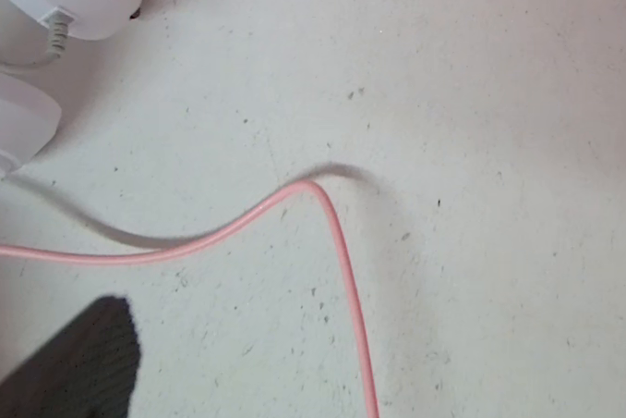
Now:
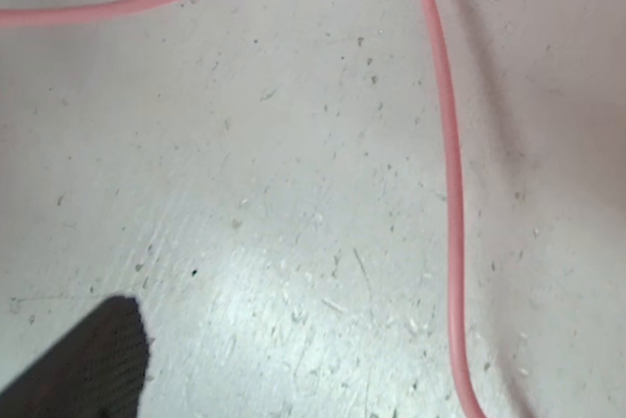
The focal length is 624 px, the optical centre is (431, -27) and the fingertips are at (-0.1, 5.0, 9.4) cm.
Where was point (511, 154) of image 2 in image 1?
[429, 355]
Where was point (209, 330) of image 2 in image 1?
out of view
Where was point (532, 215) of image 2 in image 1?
[449, 400]
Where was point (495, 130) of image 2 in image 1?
[416, 340]
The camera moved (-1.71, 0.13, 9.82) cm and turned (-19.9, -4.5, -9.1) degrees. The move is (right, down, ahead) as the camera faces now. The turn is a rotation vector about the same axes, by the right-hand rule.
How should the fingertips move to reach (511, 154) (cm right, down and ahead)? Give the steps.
In image 1: (429, 355)
Lens distortion: small
Corrected for the turn = (429, 355) rotated by (19.9, 4.5, 9.1) degrees = (439, 101)
Parallax in x = 439 - 511 = -72 px
Pixels from centre = 439 - 431 = 8 px
Depth = (focal length * move right - pixels from centre * move ahead) / parallax = (624 * (-1.71) - 8 * 9.82) / (-72) = (-1067.04 - 78.56) / (-72) = -1145.6 / (-72) = 15.9 cm
Right of the camera: about 2.0 cm
Down from the camera: about 4.4 cm
From the fingertips = (right, down, depth) - fingertips = (2.0, 4.4, 15.9) - (-0.1, 5.0, 9.4) = (2.1, -0.6, 6.5) cm
Between the fingers? no
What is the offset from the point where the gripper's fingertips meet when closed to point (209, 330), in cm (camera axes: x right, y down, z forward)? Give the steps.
In image 1: out of view, so can't triangulate
Depth: about 18.6 cm
Right of the camera: about -6.6 cm
Down from the camera: about 10.0 cm
From the fingertips = (right, down, depth) - fingertips = (-6.6, 10.0, 18.6) - (-0.1, 5.0, 9.4) = (-6.5, 5.0, 9.2) cm
Between the fingers? no
